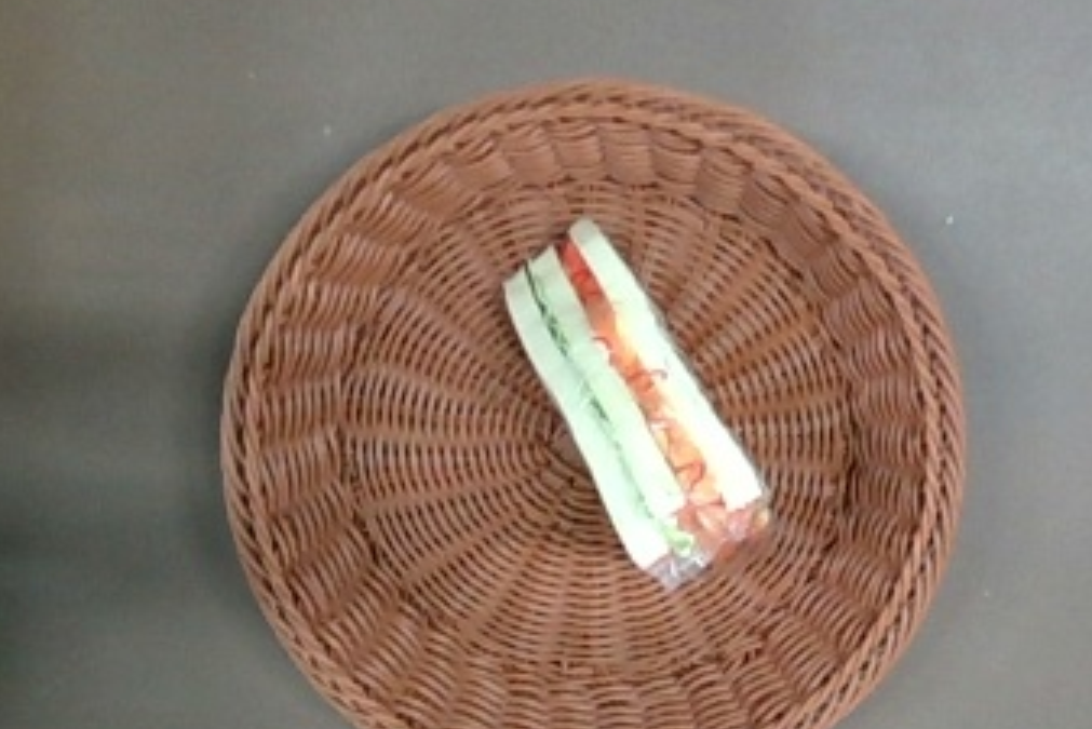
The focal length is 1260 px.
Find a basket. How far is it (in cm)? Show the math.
Position in the image: (432, 555)
Opposite edges: (225, 443), (964, 443)
Span in the image = 964 - 225 = 739 px
Real span ~ 29.7 cm
Distance = focal length * real span / span in the image = 1260 * 29.7 / 739 = 50.6 cm
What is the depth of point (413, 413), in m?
0.543
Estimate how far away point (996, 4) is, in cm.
53.2
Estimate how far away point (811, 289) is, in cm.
53.3
